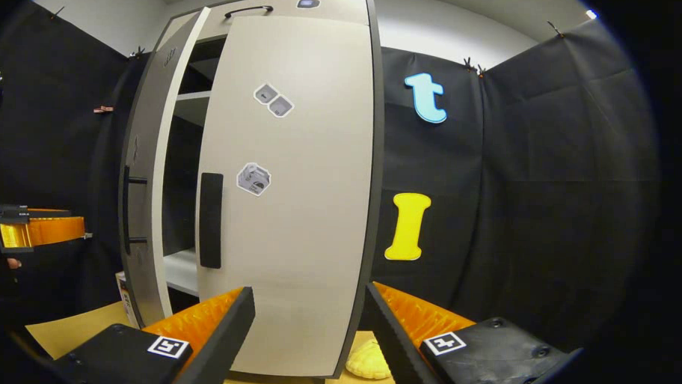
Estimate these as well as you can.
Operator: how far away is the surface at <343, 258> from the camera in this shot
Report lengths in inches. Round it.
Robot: 14 in
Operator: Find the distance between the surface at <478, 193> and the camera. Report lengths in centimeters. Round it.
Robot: 94 cm
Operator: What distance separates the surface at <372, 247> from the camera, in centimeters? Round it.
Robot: 35 cm
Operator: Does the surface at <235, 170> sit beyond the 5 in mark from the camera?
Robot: yes
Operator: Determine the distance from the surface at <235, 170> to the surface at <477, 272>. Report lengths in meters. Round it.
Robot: 1.08 m
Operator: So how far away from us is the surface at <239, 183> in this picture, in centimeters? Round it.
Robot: 32 cm
